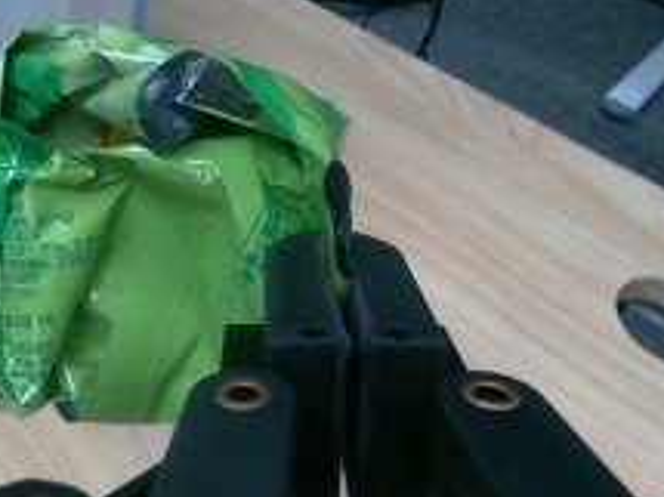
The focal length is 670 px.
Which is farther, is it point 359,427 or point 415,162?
point 415,162

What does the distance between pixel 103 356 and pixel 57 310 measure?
0.01 metres

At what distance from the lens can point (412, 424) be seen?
80mm

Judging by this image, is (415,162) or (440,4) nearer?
(415,162)

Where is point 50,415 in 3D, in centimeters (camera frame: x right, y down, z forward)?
(-10.9, 6.5, 24.8)

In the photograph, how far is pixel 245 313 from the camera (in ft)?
0.37

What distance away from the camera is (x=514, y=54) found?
5.053ft

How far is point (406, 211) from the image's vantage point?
0.35 m

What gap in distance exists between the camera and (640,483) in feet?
0.89

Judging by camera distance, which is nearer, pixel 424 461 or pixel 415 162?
pixel 424 461

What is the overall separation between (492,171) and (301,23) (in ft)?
0.55

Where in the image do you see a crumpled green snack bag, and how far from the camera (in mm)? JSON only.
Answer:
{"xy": [54, 276], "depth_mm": 99}

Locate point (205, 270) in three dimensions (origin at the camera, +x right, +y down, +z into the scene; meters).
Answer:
(-0.022, 0.004, 0.115)

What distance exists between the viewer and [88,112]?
12.2 centimetres

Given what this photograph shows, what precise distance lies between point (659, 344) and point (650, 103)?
1297mm

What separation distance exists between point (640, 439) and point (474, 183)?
5.83 inches

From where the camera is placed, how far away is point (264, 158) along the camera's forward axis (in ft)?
0.40

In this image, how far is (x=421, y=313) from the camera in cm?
8.6
